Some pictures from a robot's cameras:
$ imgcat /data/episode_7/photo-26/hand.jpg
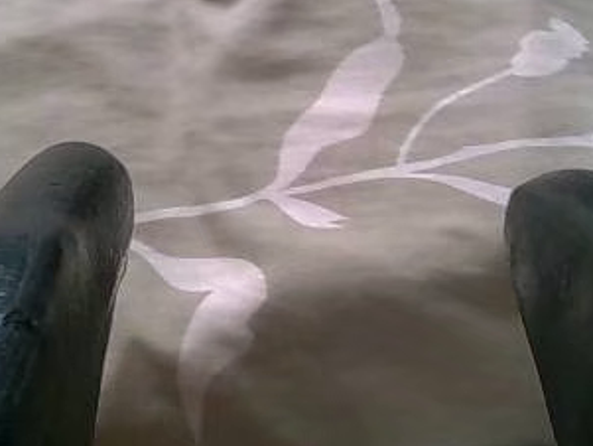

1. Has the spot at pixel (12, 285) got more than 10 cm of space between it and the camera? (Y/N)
N
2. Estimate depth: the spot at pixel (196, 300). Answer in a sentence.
The camera is separated from the spot at pixel (196, 300) by 22.7 cm.
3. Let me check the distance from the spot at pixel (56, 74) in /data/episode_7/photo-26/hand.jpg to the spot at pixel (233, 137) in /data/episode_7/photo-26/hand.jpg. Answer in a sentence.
The actual distance between the spot at pixel (56, 74) in /data/episode_7/photo-26/hand.jpg and the spot at pixel (233, 137) in /data/episode_7/photo-26/hand.jpg is close to 6.3 cm.
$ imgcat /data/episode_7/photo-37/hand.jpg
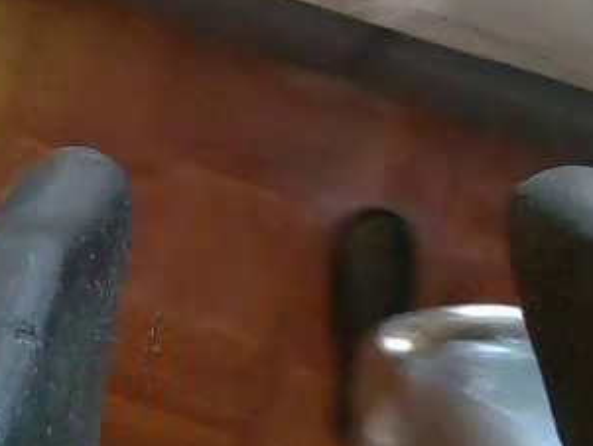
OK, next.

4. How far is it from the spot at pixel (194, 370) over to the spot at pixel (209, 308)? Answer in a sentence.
The vector from the spot at pixel (194, 370) to the spot at pixel (209, 308) has a length of 5.4 cm.
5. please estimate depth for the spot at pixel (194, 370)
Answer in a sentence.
In camera coordinates, the spot at pixel (194, 370) has a depth of 68.3 cm.
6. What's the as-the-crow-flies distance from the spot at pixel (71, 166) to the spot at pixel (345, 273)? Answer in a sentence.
The estimated distance from the spot at pixel (345, 273) to the spot at pixel (71, 166) is 59.7 cm.
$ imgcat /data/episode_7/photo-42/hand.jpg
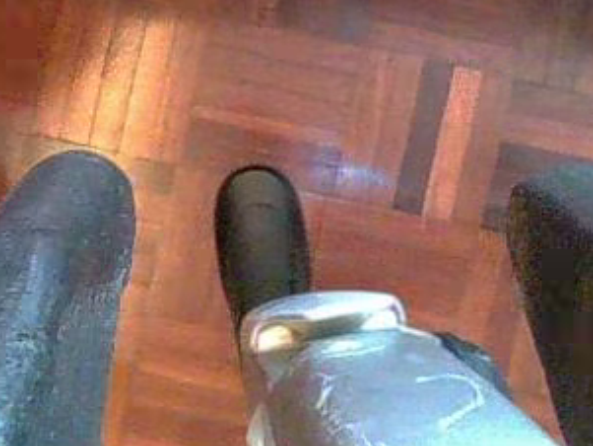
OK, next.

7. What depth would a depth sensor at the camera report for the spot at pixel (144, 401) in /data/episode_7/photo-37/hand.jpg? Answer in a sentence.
Looking through the camera, the spot at pixel (144, 401) in /data/episode_7/photo-37/hand.jpg is about 68.5 cm away.
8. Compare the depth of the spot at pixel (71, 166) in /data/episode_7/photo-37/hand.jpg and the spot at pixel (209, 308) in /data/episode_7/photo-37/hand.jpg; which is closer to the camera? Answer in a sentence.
The spot at pixel (71, 166) in /data/episode_7/photo-37/hand.jpg and the spot at pixel (209, 308) in /data/episode_7/photo-37/hand.jpg differ in depth, and the closer of them is the spot at pixel (71, 166) in /data/episode_7/photo-37/hand.jpg.
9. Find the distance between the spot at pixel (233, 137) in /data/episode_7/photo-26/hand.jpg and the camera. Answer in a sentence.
The estimated depth of the spot at pixel (233, 137) in /data/episode_7/photo-26/hand.jpg from the camera is 24.1 cm.
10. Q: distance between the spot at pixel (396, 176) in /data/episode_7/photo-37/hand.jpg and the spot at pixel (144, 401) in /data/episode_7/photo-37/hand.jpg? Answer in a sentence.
A straight line from the spot at pixel (396, 176) in /data/episode_7/photo-37/hand.jpg to the spot at pixel (144, 401) in /data/episode_7/photo-37/hand.jpg would be 28.9 cm long.
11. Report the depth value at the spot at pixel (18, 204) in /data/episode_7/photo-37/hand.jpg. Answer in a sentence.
The camera is separated from the spot at pixel (18, 204) in /data/episode_7/photo-37/hand.jpg by 7.9 cm.
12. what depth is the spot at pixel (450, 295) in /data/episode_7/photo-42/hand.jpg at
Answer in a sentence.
From the lens, the spot at pixel (450, 295) in /data/episode_7/photo-42/hand.jpg is about 68.1 cm away.
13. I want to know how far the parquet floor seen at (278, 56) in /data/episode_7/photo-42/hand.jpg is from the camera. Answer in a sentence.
In camera coordinates, the parquet floor seen at (278, 56) in /data/episode_7/photo-42/hand.jpg has a depth of 64.6 cm.
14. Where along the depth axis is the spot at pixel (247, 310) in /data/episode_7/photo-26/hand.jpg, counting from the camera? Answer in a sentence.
Relative to the camera, the spot at pixel (247, 310) in /data/episode_7/photo-26/hand.jpg sits at a depth of 22.5 cm.
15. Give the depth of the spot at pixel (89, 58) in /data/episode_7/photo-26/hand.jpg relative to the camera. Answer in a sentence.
From the lens, the spot at pixel (89, 58) in /data/episode_7/photo-26/hand.jpg is about 25.1 cm away.
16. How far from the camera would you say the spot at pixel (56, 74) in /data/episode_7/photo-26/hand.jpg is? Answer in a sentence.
The estimated depth of the spot at pixel (56, 74) in /data/episode_7/photo-26/hand.jpg from the camera is 25.0 cm.
